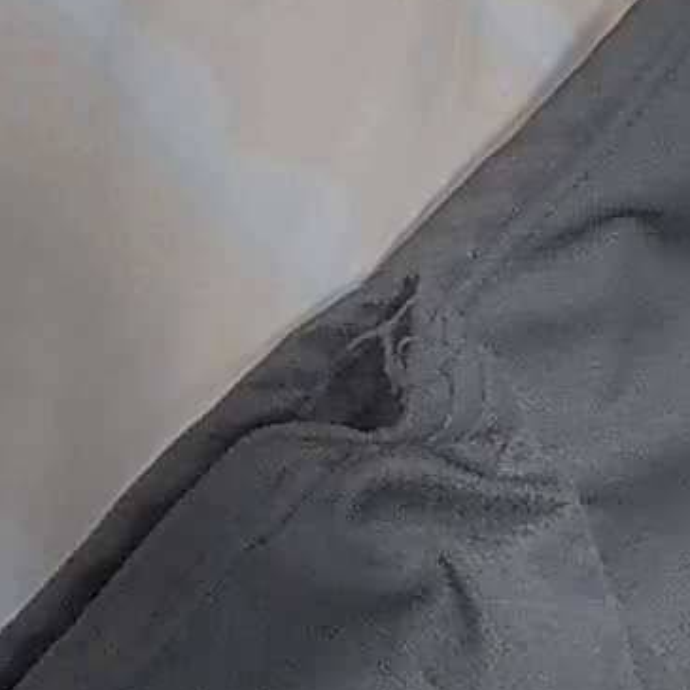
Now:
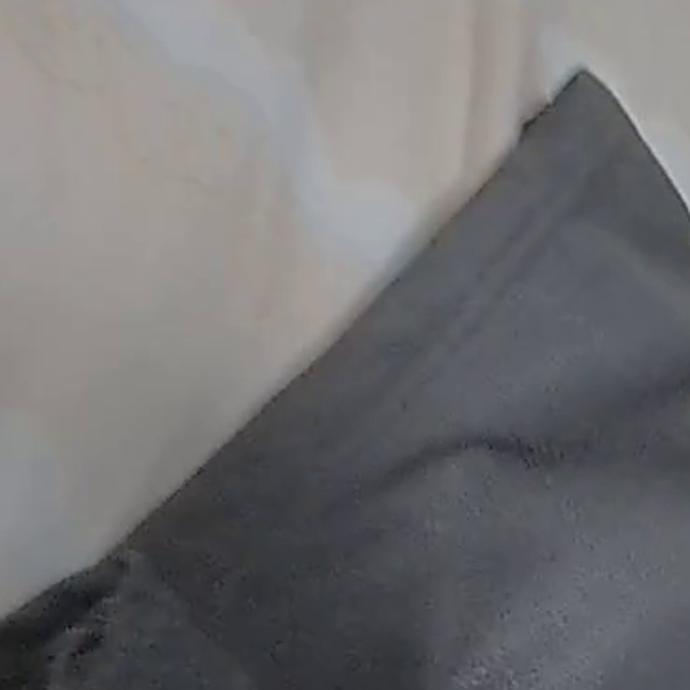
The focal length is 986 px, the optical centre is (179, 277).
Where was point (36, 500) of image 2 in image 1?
[312, 236]
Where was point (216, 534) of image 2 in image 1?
[449, 270]
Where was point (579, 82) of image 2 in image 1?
out of view
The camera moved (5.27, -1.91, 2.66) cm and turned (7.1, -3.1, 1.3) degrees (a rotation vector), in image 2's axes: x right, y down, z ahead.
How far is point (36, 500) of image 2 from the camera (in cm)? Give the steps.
Same point in image 1: (312, 236)
Lens distortion: small
With the camera's turn undone = (312, 236) rotated by (-7.1, 3.1, -1.3) degrees = (368, 355)
Shift in x = 368 - 36 = 332 px
Pixels from centre = 368 - 179 = 189 px
Depth = (focal length * move right - pixels from centre * move ahead) / shift = (986 * 5.27 - 189 * 2.66) / 332 = (5196.22 - 502.74) / 332 = 4693.48 / 332 = 14.1 cm
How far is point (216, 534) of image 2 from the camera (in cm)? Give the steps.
Same point in image 1: (449, 270)
Lens distortion: small
With the camera's turn undone = (449, 270) rotated by (-7.1, 3.1, -1.3) degrees = (510, 387)
Shift in x = 510 - 216 = 294 px
Pixels from centre = 510 - 179 = 331 px
Depth = (focal length * move right - pixels from centre * move ahead) / shift = (986 * 5.27 - 331 * 2.66) / 294 = (5196.22 - 880.46) / 294 = 4315.76 / 294 = 14.7 cm
